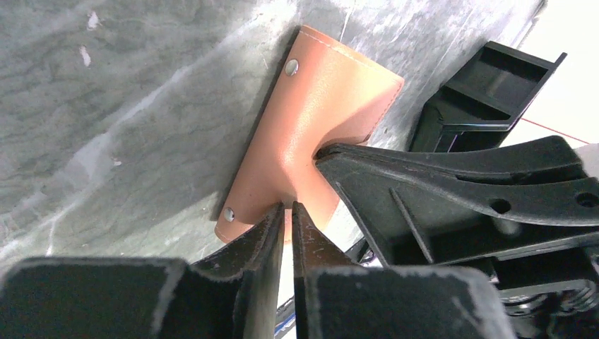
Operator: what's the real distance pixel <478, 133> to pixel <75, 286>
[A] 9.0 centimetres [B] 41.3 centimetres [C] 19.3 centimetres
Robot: B
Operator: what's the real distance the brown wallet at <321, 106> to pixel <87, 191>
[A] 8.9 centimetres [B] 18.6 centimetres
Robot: A
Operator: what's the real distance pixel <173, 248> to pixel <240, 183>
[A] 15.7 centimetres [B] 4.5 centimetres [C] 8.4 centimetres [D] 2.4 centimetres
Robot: B
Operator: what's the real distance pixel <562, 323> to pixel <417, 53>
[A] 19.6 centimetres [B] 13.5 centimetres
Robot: A
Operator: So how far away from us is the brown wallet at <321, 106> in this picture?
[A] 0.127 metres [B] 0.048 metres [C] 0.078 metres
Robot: A
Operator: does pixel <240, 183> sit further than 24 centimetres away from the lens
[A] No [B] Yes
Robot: A
